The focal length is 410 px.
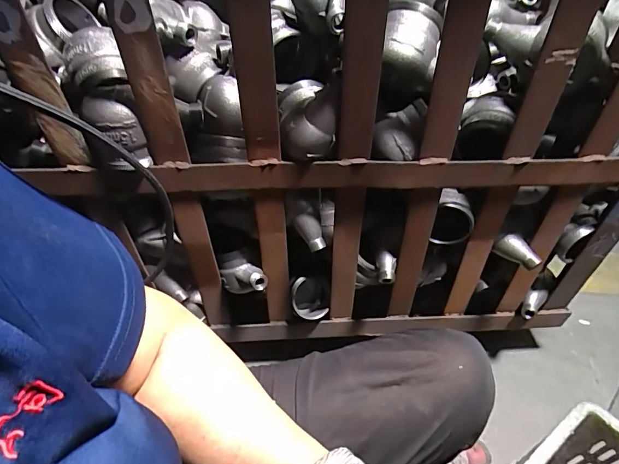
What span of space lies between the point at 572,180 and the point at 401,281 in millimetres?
269

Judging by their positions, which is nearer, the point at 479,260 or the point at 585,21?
the point at 585,21

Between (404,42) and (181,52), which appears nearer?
(404,42)

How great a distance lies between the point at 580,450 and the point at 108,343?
62.1cm

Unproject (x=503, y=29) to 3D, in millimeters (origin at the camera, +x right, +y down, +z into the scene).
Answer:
(222, -232, 466)

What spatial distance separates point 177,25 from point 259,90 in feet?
0.46

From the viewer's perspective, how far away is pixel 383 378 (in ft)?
1.19

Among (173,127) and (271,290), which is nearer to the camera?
(173,127)

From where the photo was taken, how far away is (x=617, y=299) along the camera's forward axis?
0.92 metres

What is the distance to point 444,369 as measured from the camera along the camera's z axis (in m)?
0.36

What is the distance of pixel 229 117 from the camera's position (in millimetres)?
513

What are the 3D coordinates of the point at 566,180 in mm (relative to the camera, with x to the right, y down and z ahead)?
(328, -66, 520)

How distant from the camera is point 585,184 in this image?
1.733ft

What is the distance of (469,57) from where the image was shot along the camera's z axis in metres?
0.41

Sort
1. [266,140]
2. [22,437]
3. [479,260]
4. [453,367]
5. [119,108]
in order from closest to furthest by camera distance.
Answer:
[22,437], [453,367], [119,108], [266,140], [479,260]

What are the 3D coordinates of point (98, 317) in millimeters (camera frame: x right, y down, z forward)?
(-118, 48, 227)

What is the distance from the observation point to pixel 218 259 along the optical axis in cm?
64.5

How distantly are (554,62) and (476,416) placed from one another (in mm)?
355

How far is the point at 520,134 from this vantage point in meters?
0.47

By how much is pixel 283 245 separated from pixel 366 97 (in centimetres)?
25.5

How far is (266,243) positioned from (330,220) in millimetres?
106

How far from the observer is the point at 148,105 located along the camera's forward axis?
0.44 meters

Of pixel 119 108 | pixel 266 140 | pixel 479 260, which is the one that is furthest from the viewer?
pixel 479 260
